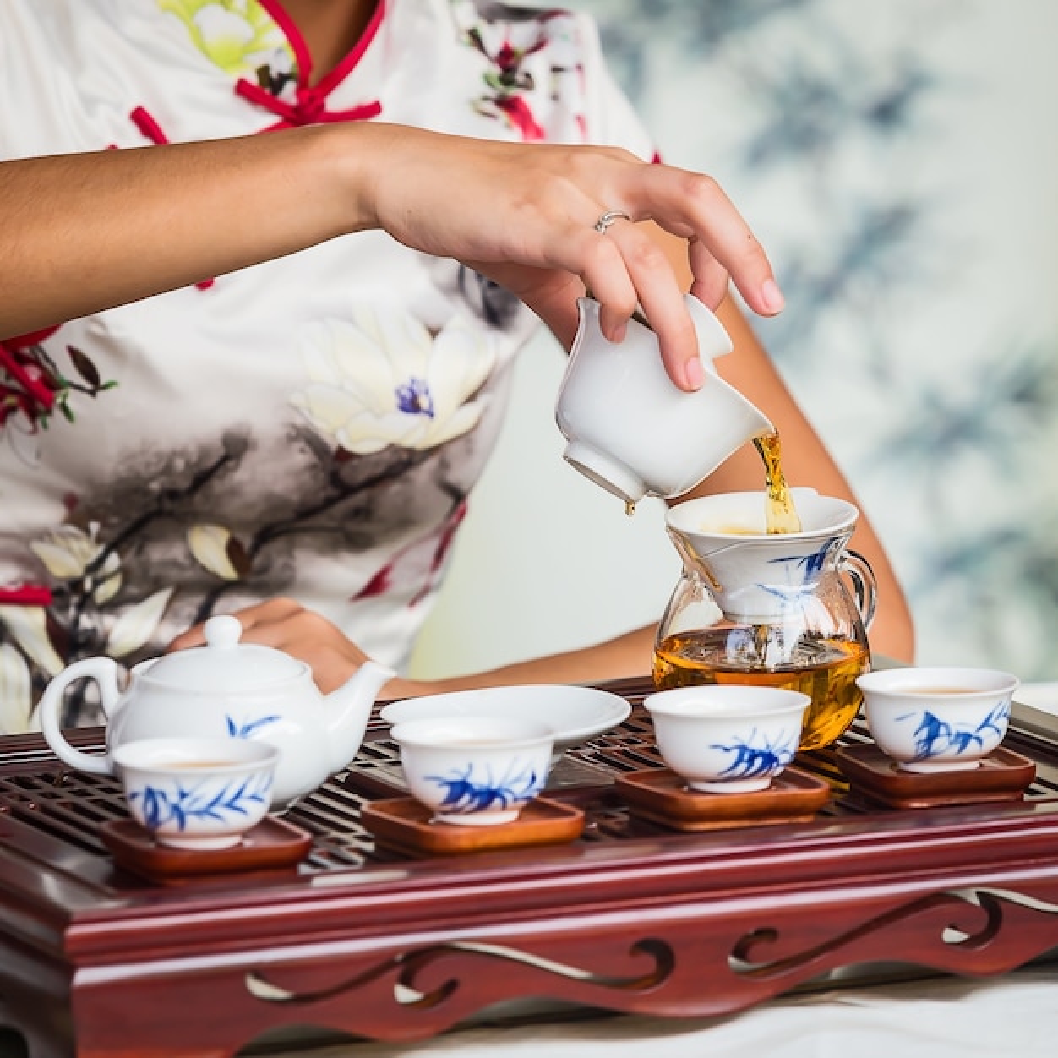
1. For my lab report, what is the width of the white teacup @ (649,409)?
9.4 centimeters
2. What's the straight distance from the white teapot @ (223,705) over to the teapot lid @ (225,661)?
2.8 centimeters
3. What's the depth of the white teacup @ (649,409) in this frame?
128.1 centimeters
